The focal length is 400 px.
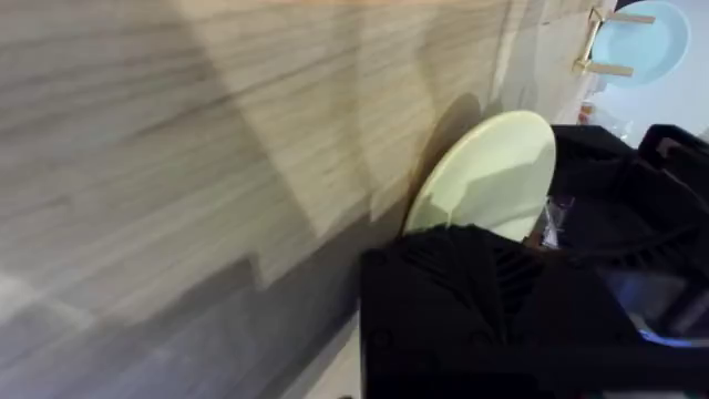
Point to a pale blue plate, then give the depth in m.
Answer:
[649, 40], 0.566 m

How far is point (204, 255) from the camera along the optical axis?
8.9cm

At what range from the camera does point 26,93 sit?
0.175 feet

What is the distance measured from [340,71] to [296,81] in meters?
0.02

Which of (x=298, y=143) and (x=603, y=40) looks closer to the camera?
(x=298, y=143)

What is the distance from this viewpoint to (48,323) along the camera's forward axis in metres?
0.07

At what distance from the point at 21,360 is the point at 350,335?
0.430 feet

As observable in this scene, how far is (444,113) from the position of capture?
0.18 metres

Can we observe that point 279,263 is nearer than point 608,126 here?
Yes

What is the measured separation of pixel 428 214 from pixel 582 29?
48.0 centimetres

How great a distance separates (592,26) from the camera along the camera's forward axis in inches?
21.94

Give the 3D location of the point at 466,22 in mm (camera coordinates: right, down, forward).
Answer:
(51, -79, 177)

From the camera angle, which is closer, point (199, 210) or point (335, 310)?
point (199, 210)

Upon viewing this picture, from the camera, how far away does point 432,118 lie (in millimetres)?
175

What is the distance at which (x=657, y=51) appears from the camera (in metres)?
0.57

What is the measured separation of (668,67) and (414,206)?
60.1 cm

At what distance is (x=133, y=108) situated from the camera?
6.6 centimetres

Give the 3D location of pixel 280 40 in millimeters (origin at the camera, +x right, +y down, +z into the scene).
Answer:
(-15, -36, 88)
